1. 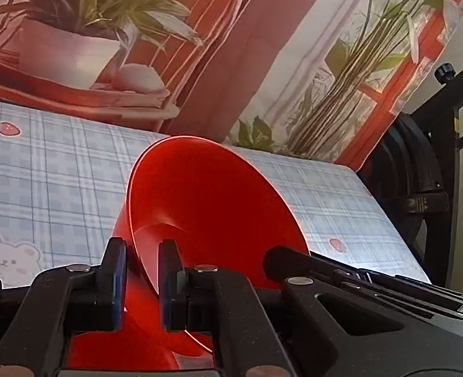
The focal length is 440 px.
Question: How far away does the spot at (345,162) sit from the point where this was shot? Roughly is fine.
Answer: about 99 cm

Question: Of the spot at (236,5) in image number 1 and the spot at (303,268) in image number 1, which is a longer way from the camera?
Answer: the spot at (236,5) in image number 1

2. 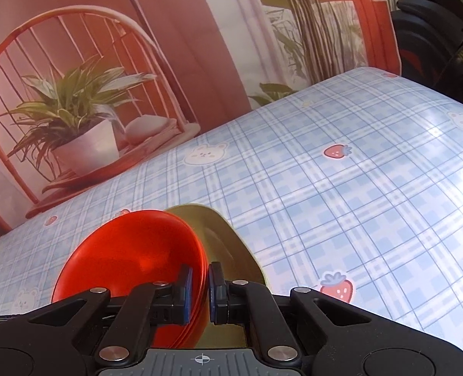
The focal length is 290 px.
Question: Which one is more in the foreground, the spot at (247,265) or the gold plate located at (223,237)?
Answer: the spot at (247,265)

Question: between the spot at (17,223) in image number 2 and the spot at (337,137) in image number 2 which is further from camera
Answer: the spot at (17,223) in image number 2

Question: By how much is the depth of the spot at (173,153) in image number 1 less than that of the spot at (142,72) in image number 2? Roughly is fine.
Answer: 27 cm

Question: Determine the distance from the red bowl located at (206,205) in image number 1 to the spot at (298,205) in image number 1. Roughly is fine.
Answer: about 42 cm

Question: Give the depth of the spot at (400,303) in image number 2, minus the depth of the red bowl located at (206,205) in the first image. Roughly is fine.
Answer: -7 cm

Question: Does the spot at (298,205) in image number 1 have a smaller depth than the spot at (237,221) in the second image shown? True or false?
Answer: false

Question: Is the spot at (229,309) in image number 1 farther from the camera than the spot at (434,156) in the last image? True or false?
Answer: false

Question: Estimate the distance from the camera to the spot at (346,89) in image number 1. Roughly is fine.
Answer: about 83 cm

